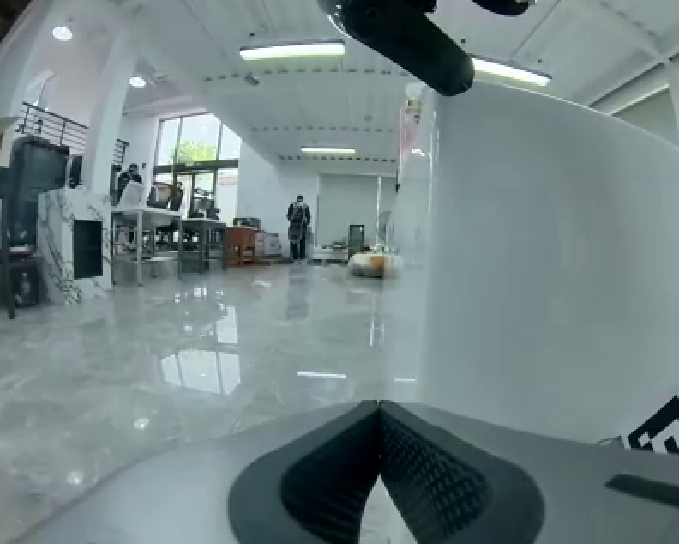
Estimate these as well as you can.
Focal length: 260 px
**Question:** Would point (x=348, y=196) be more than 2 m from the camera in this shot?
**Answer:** Yes.

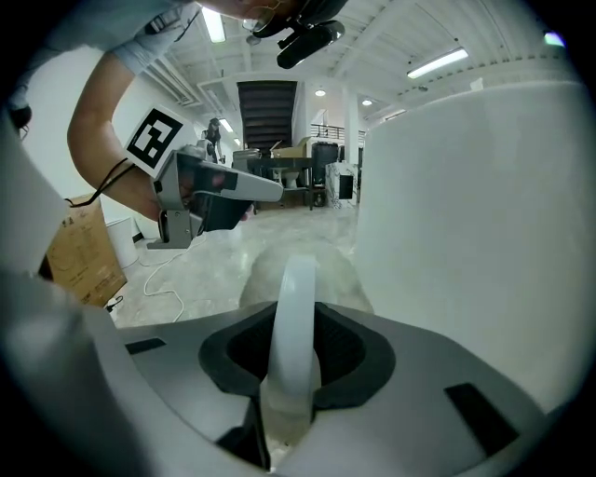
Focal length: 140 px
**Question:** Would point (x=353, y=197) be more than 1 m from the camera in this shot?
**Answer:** Yes.

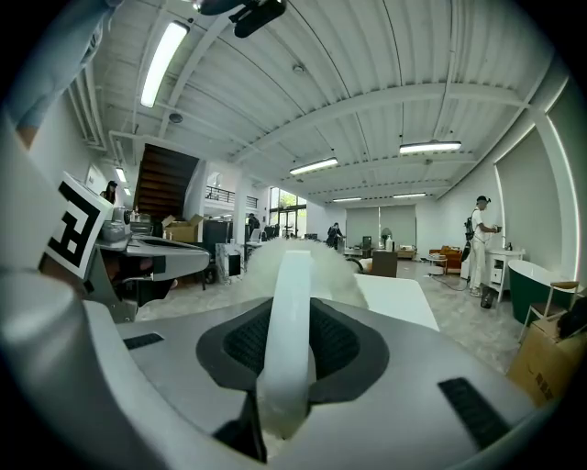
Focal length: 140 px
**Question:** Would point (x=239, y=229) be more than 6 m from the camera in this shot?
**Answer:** No.

